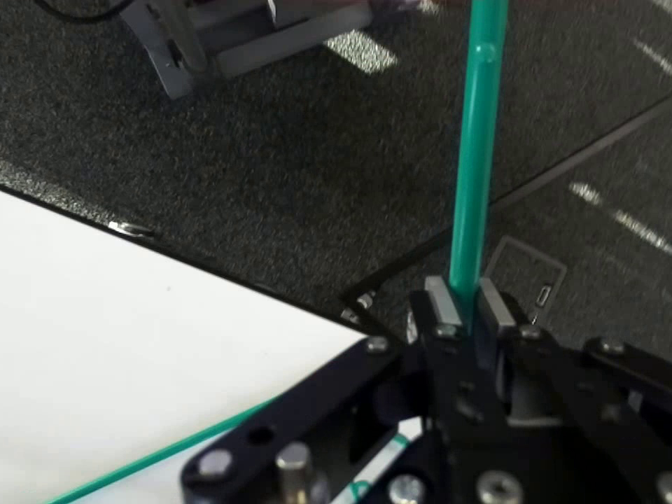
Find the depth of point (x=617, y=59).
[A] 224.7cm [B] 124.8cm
B
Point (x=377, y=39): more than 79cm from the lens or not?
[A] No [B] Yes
B
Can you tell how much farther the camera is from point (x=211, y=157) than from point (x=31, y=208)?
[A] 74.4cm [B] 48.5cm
A
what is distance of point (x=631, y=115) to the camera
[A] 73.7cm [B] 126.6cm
B
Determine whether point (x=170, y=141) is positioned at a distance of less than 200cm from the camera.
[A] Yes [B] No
A
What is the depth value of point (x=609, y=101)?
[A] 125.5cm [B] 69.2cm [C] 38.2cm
A
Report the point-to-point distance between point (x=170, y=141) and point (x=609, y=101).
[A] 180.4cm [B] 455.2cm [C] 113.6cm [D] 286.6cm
C
